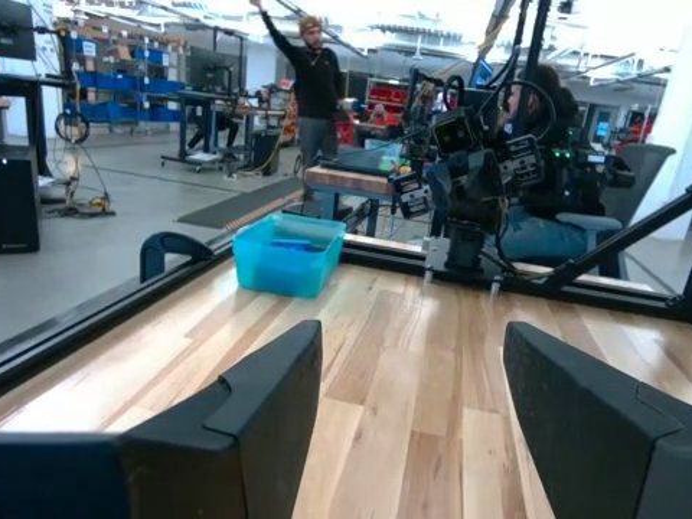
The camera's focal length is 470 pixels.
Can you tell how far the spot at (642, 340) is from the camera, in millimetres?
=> 603 mm
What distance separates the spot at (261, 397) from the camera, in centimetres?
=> 7.0 cm
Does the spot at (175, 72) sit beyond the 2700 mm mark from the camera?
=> yes
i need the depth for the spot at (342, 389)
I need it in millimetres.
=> 435 mm
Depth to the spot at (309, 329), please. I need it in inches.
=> 3.9 in
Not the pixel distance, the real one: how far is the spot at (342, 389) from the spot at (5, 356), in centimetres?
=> 28.8 cm
